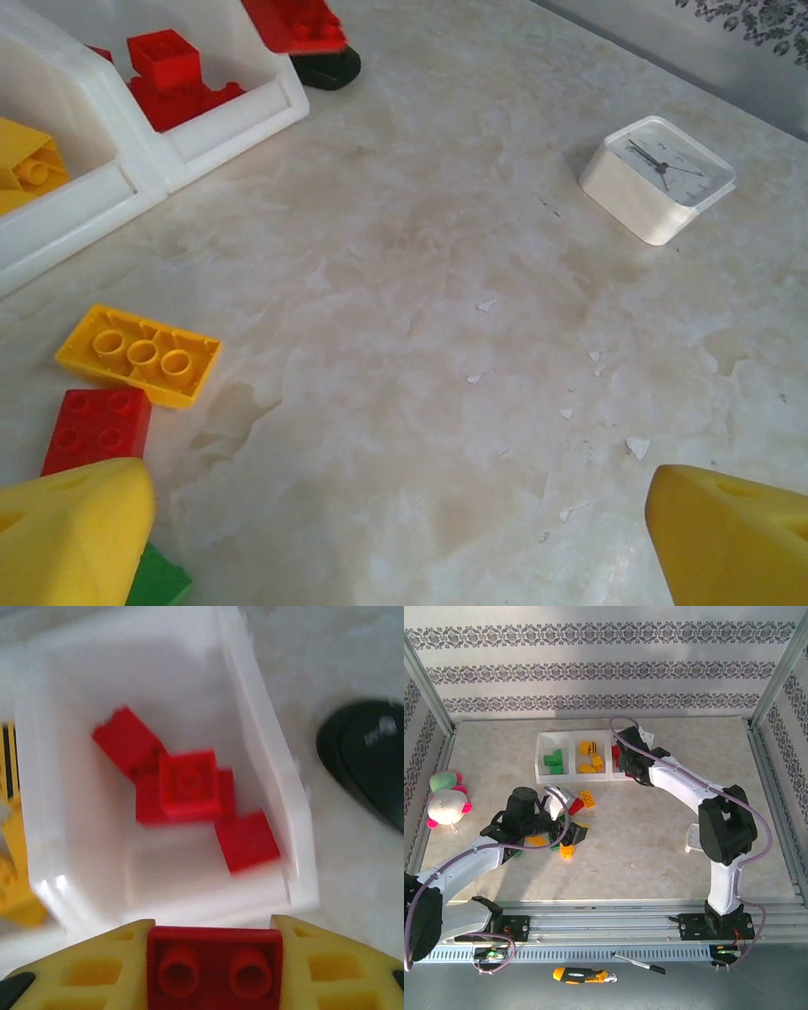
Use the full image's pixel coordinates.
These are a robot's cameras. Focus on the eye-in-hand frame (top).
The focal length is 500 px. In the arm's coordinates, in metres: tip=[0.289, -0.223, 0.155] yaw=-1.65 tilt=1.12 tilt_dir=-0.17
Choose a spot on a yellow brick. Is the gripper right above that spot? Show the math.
Yellow brick: pixel (141, 358)
Spot straight below the gripper: (329, 596)
Gap right in the picture ≈ -0.098 m
Gap up in the picture ≈ 0.090 m
Picture right, in the arm's axes = (cos(yaw), sin(yaw)) = (cos(-1.65), sin(-1.65)) = (-0.079, -0.997)
Picture up, in the arm's axes = (-sin(yaw), cos(yaw)) = (0.997, -0.079)
Move = gap right × picture right + gap up × picture up = -0.098 × (-0.079, -0.997) + 0.090 × (0.997, -0.079) = (0.097, 0.091) m
New position = tip + move = (0.289, -0.223) + (0.097, 0.091) = (0.386, -0.132) m
Distance to move = √(0.097² + 0.091²) = 0.133 m
Lined up (within 0.02 m)? 0.133 ≥ 0.02, so no
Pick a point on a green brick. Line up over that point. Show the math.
Green brick: pixel (158, 583)
Spot straight below the gripper: (329, 596)
Gap right in the picture ≈ -0.064 m
Gap up in the picture ≈ -0.001 m
Picture right, in the arm's axes = (cos(yaw), sin(yaw)) = (cos(-1.65), sin(-1.65)) = (-0.079, -0.997)
Picture up, in the arm's axes = (-sin(yaw), cos(yaw)) = (0.997, -0.079)
Move = gap right × picture right + gap up × picture up = -0.064 × (-0.079, -0.997) + (-0.001) × (0.997, -0.079) = (0.004, 0.064) m
New position = tip + move = (0.289, -0.223) + (0.004, 0.064) = (0.293, -0.159) m
Distance to move = √(0.004² + 0.064²) = 0.064 m
Lined up before moving (within 0.02 m)? 0.064 ≥ 0.02, so no
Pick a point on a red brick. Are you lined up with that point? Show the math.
Red brick: pixel (95, 430)
Spot straight below the gripper: (329, 596)
Gap right in the picture ≈ -0.104 m
Gap up in the picture ≈ 0.052 m
Picture right, in the arm's axes = (cos(yaw), sin(yaw)) = (cos(-1.65), sin(-1.65)) = (-0.079, -0.997)
Picture up, in the arm's axes = (-sin(yaw), cos(yaw)) = (0.997, -0.079)
Move = gap right × picture right + gap up × picture up = -0.104 × (-0.079, -0.997) + 0.052 × (0.997, -0.079) = (0.060, 0.100) m
New position = tip + move = (0.289, -0.223) + (0.060, 0.100) = (0.349, -0.123) m
Distance to move = √(0.060² + 0.100²) = 0.117 m
Lined up (within 0.02 m)? 0.117 ≥ 0.02, so no
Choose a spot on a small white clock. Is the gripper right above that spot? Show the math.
Small white clock: pixel (656, 176)
Spot straight below the gripper: (329, 596)
Gap right in the picture ≈ 0.216 m
Gap up in the picture ≈ 0.276 m
Picture right, in the arm's axes = (cos(yaw), sin(yaw)) = (cos(-1.65), sin(-1.65)) = (-0.079, -0.997)
Picture up, in the arm's axes = (-sin(yaw), cos(yaw)) = (0.997, -0.079)
Move = gap right × picture right + gap up × picture up = 0.216 × (-0.079, -0.997) + 0.276 × (0.997, -0.079) = (0.258, -0.237) m
New position = tip + move = (0.289, -0.223) + (0.258, -0.237) = (0.547, -0.460) m
Distance to move = √(0.258² + (-0.237)²) = 0.350 m
Lined up (within 0.02 m)? 0.350 ≥ 0.02, so no
